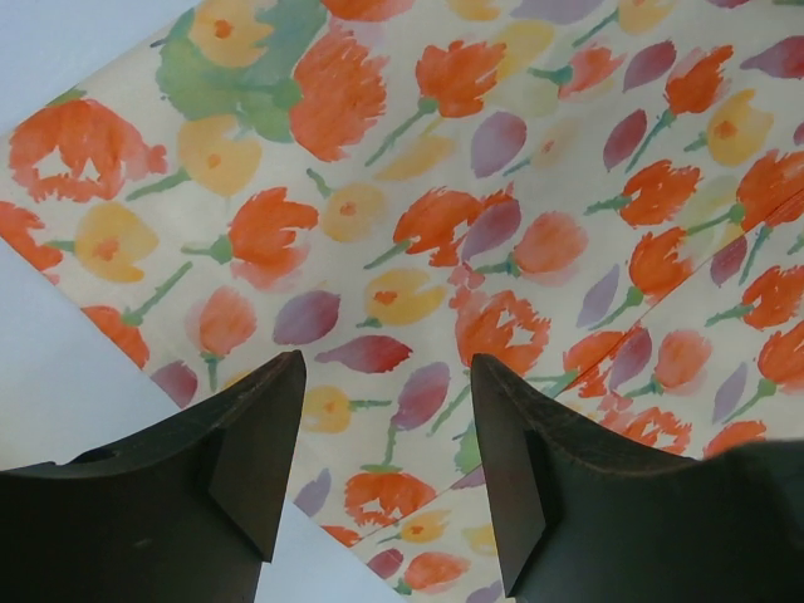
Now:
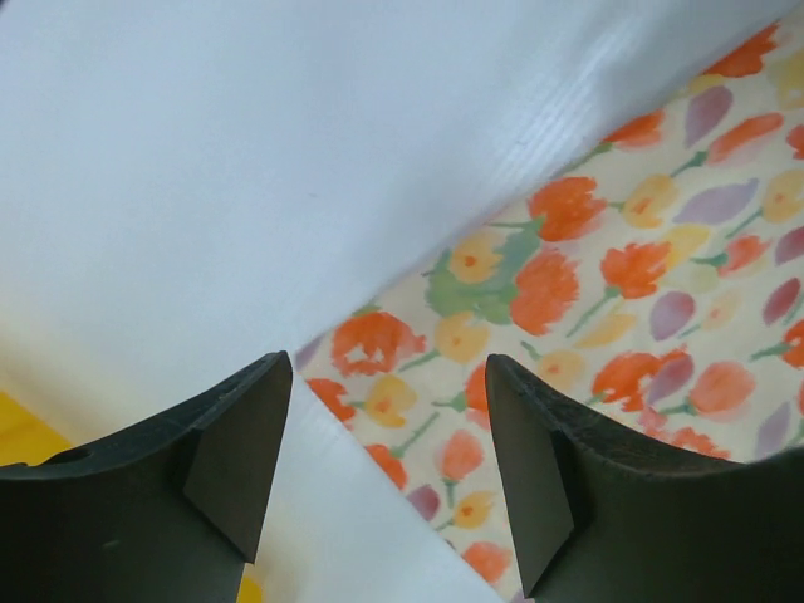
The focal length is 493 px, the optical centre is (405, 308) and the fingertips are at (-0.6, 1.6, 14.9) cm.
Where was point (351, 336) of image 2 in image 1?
[41, 136]
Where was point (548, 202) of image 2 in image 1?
out of view
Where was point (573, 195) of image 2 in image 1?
out of view
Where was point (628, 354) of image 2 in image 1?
[442, 192]
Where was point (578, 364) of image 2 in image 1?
[379, 203]
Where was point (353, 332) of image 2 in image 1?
[43, 129]
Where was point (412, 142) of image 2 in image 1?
out of view
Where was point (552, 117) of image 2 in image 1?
out of view
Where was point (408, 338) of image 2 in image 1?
[137, 148]
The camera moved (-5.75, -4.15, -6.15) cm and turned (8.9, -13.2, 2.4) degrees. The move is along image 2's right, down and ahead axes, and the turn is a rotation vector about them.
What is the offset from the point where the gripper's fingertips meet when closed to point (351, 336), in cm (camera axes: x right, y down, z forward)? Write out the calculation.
In image 1: (41, 136)
Lens distortion: small
Without the rotation = (41, 136) rotated by (-8.9, 13.2, -2.4) degrees = (198, 245)
Shift in x = 198 - 351 = -153 px
Pixels from centre = 198 - 405 = -207 px
Depth = (focal length × move right - pixels from centre × move ahead) / shift = (493 × (-5.75) - (-207) × (-6.15)) / (-153) = (-2834.75 - 1273.05) / (-153) = -4107.8 / (-153) = 26.8 cm
Right of the camera = (x - centre x) × depth / focal length = (351 - 405) × 26.8 / 493 = -2.9 cm
Down from the camera = (y - centre y) × depth / focal length = (336 - 308) × 26.8 / 493 = 1.5 cm
From the fingertips = (right, down, depth) - fingertips = (-2.9, 1.5, 26.8) - (-0.6, 1.6, 14.9) = (-2.3, -0.1, 11.9) cm
Between the fingers? no
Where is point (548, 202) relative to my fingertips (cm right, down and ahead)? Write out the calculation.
In image 1: out of view, so can't triangulate
Depth ≈ 25.0 cm
Right of the camera = (x - centre x) × depth / focal length = (548 - 405) × 25.0 / 493 = 7.3 cm
Down from the camera = (y - centre y) × depth / focal length = (202 - 308) × 25.0 / 493 = -5.4 cm
From the fingertips = (right, down, depth) - fingertips = (7.3, -5.4, 25.0) - (-0.6, 1.6, 14.9) = (7.9, -7.0, 10.1) cm
Between the fingers? no
